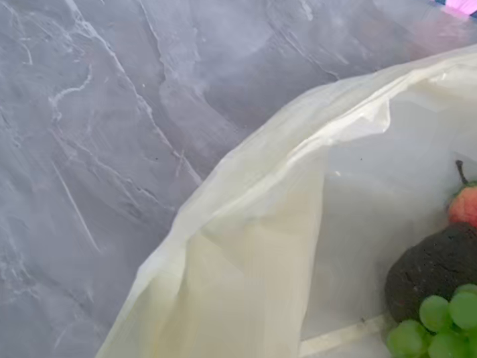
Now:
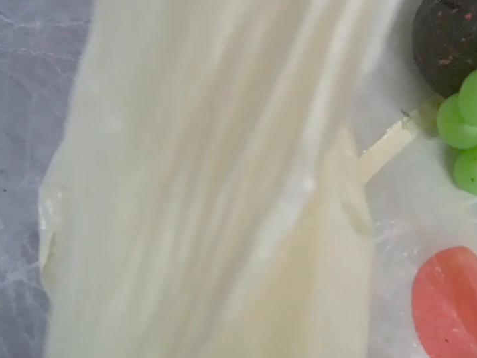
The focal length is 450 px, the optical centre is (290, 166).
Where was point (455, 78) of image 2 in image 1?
[400, 317]
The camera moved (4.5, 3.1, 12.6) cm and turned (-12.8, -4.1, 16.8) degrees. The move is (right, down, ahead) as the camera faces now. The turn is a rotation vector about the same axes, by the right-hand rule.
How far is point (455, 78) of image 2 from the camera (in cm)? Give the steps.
In image 1: (400, 317)
Lens distortion: small, but non-square pixels can throw off triangulation
Depth by eye ≈ 16.2 cm
